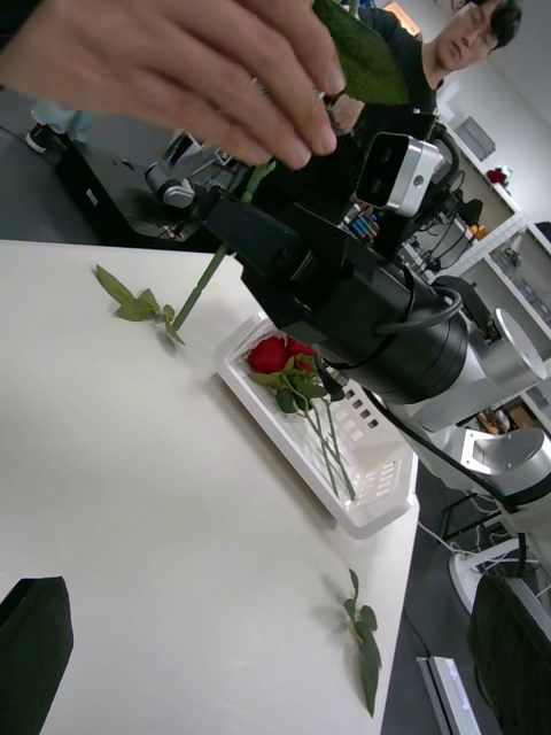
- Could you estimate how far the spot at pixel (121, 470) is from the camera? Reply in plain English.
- The spot at pixel (121, 470) sits 46.5 centimetres from the camera.
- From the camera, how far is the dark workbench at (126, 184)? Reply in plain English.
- The dark workbench at (126, 184) sits 228.0 centimetres from the camera.
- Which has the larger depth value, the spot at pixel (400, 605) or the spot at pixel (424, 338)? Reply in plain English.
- Between the spot at pixel (400, 605) and the spot at pixel (424, 338), the object deeper in the scene is the spot at pixel (400, 605).
